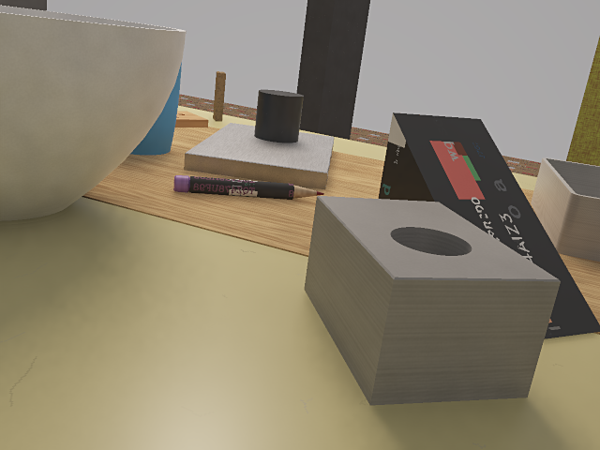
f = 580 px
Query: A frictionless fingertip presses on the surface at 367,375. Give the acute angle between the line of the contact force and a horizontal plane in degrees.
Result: 0°
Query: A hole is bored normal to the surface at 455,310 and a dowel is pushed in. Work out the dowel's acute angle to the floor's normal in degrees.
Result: 90°
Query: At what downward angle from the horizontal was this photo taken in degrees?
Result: 18°
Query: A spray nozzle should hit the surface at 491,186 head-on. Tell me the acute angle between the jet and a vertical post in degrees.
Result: 35°
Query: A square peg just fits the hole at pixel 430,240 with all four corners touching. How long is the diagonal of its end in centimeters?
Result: 3 centimetres
